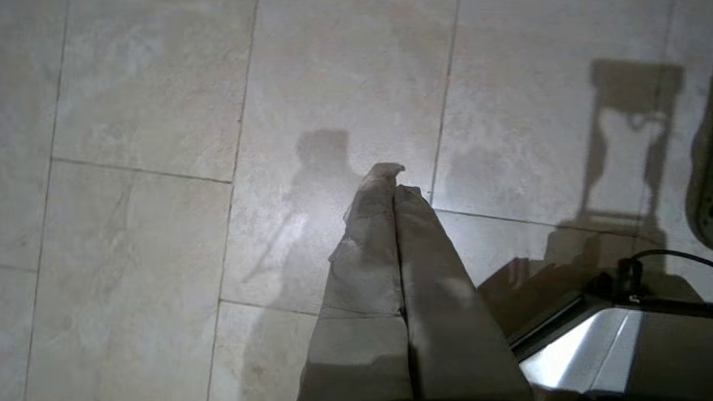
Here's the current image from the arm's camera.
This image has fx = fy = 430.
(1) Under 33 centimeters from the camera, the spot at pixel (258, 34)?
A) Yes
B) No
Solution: B)
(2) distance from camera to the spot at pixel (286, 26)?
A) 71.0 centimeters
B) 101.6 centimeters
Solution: A)
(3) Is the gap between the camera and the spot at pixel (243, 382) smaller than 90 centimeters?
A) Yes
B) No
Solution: A)
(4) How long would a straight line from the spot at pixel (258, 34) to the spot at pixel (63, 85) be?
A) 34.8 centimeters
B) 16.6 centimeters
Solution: A)
